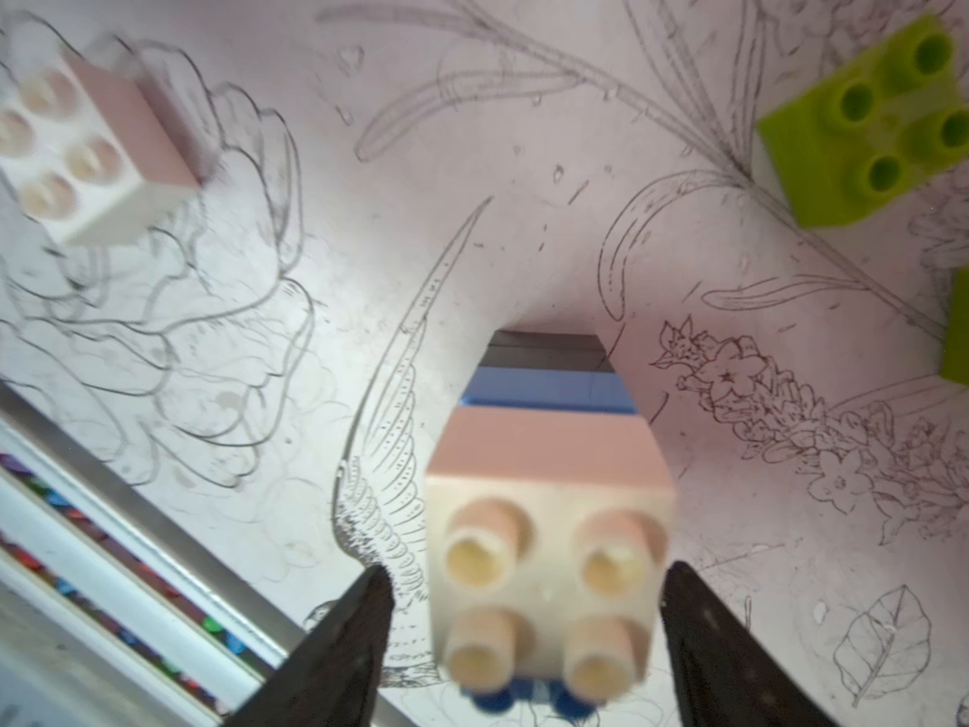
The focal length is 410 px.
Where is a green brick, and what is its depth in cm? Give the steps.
Pixel: (881, 127)
Edges: (839, 68), (909, 190)
Apparent size = √((909 - 839)² + (190 - 68)²) = 141 px
True size ≈ 3.1 cm
Distance from the camera = focal length · true size / apparent size = 410 · 3.1 / 141 = 9.0 cm
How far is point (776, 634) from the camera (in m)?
0.147
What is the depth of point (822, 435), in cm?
13.0
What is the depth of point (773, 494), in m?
0.135
